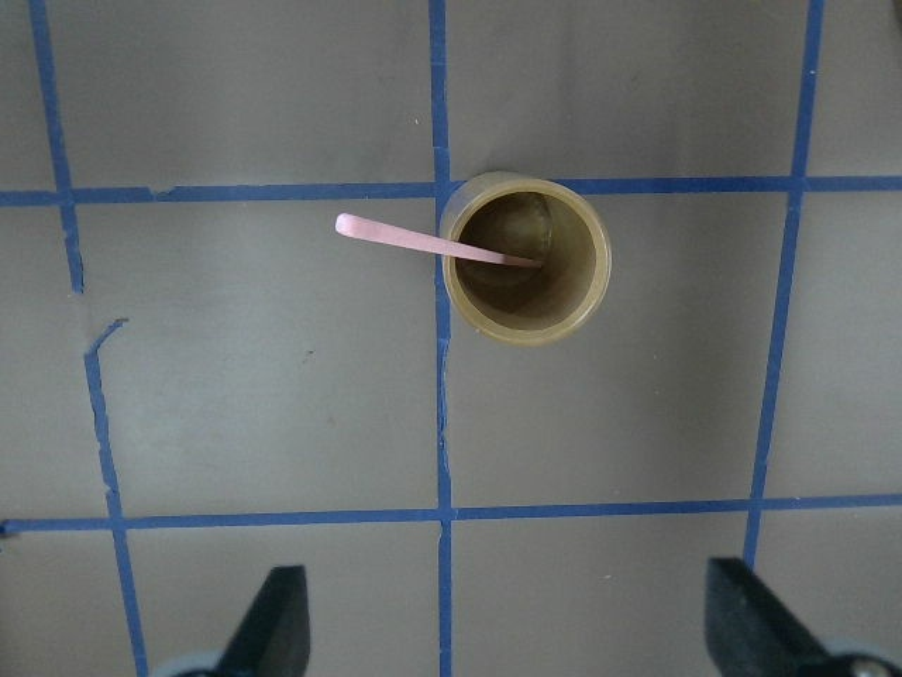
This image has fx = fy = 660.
The left-right offset of the cup located at (509, 212) with respect to the end effector is 2 centimetres right.
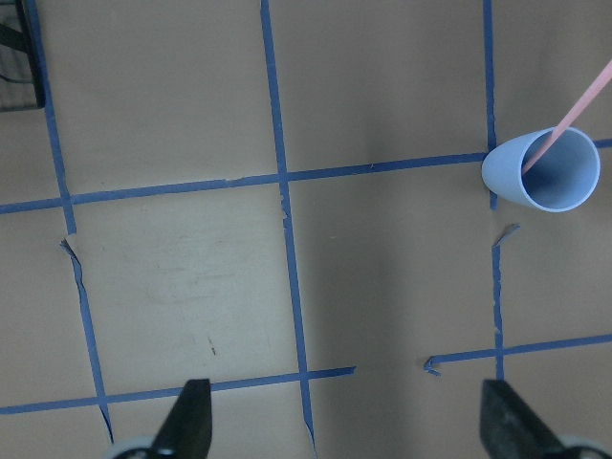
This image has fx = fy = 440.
The left-right offset of the cup located at (559, 182) with respect to the end effector is 24 centimetres right.
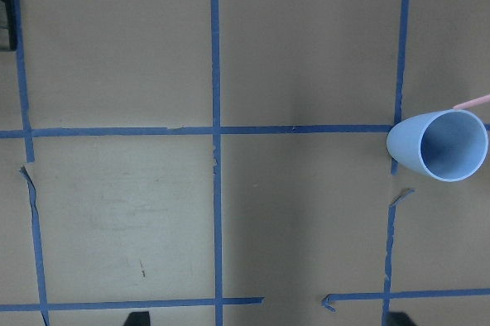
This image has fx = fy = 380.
The left-right offset of the cup located at (443, 145) with respect to the end effector is 25 centimetres right.
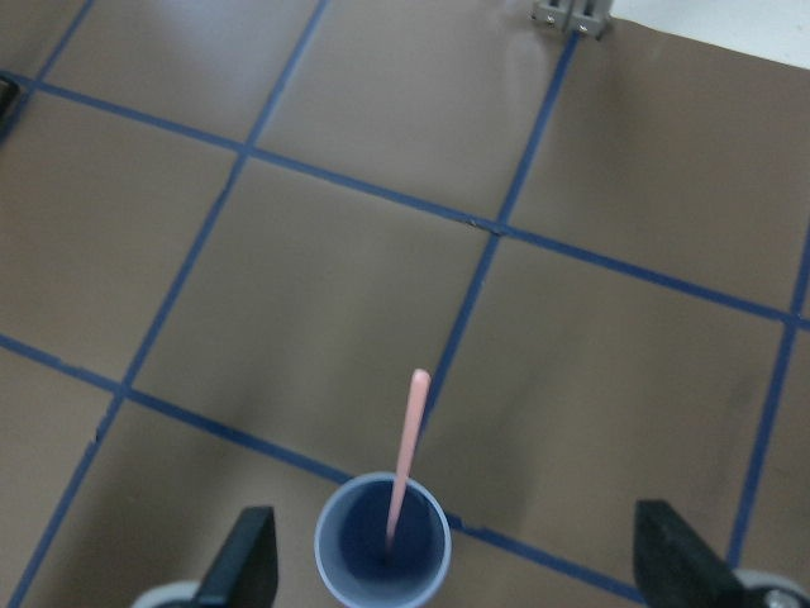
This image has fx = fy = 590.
The left-right offset of the cup located at (363, 576) with respect to the end effector is 4 centimetres left.
